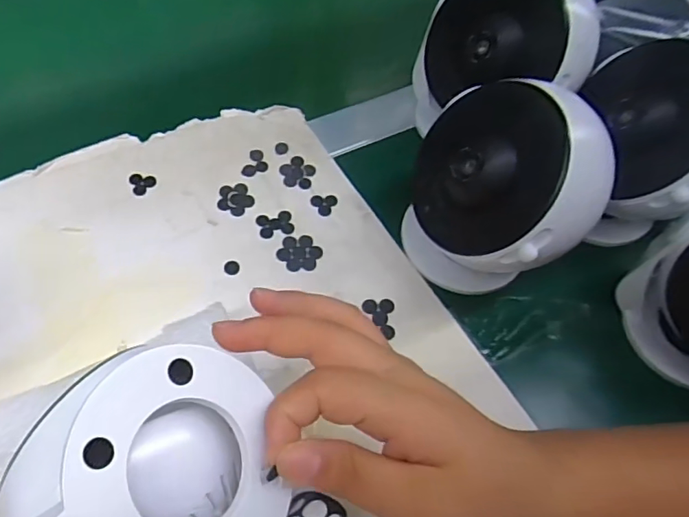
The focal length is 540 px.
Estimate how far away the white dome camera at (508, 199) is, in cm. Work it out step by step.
Opposite edges: (500, 80), (500, 289)
True size ~ 12.7 cm
Size in the image = 289 - 80 = 209 px
Depth = focal length * true size / size in the image = 540 * 12.7 / 209 = 32.8 cm
